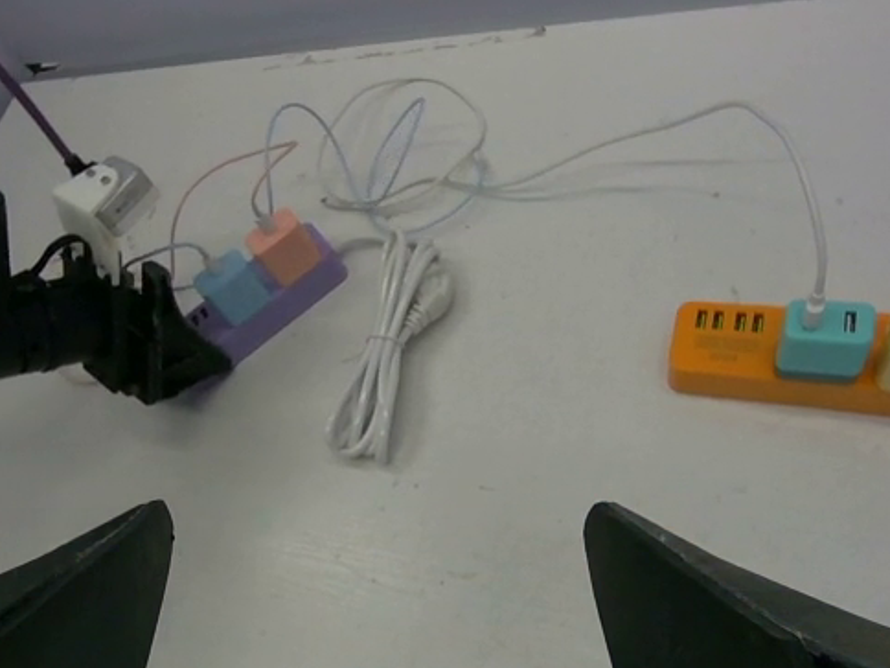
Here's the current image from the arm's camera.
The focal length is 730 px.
If I jog the gripper right, will it be heading away from the orange power strip located at (723, 350)?
[A] No [B] Yes
[A]
left or right: which way does the orange power strip located at (723, 350) go to reach the purple power strip located at (302, 295)?
[A] left [B] right
[A]
